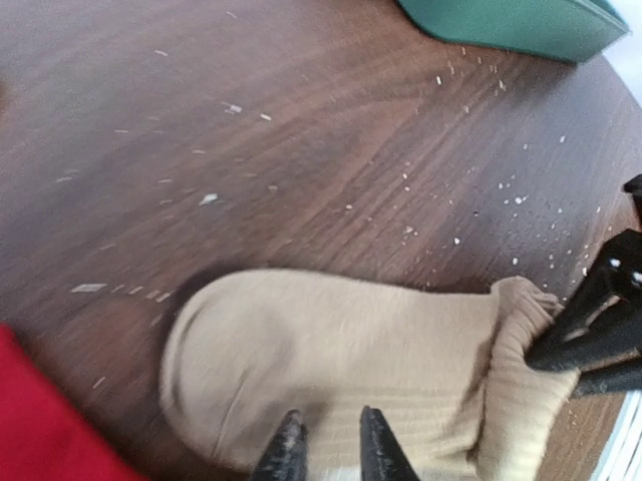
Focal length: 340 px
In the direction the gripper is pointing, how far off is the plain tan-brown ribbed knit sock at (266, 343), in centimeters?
2.9 cm
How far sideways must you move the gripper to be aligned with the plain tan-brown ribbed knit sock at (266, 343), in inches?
Left: 1.0 in
